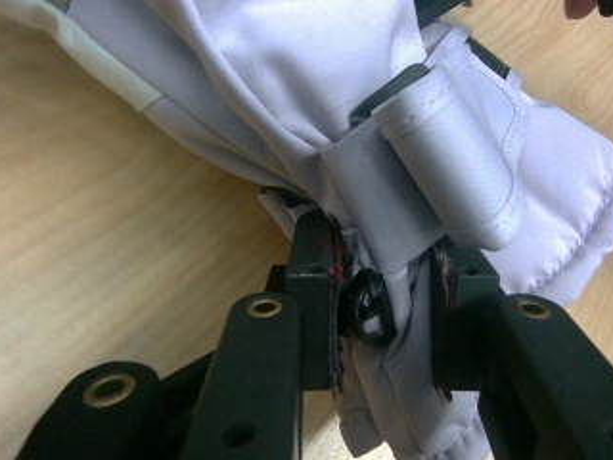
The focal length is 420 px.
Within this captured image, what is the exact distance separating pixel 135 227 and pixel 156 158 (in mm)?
31

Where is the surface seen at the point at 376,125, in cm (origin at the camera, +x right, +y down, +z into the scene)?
(1.4, -2.0, 8.0)

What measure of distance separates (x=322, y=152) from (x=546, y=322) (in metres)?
0.051

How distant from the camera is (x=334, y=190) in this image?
0.088 metres

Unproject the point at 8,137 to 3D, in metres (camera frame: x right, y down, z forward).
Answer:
(-0.107, -0.033, 0.156)

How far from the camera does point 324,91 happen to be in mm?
84

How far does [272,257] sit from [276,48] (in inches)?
3.58

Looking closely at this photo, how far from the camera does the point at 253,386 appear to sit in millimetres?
56

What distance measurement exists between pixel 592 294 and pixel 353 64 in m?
0.179

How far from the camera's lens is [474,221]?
0.248 ft

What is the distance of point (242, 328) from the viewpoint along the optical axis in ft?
0.221

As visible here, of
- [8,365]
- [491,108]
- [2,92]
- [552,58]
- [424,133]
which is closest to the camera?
[424,133]

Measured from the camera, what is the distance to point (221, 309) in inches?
5.77

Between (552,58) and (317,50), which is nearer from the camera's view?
(317,50)

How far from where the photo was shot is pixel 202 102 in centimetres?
9.5

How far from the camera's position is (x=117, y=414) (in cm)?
5.5

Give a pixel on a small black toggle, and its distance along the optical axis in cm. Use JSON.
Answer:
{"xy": [370, 309], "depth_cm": 8.9}

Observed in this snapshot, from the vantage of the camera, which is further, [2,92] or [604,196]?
[2,92]
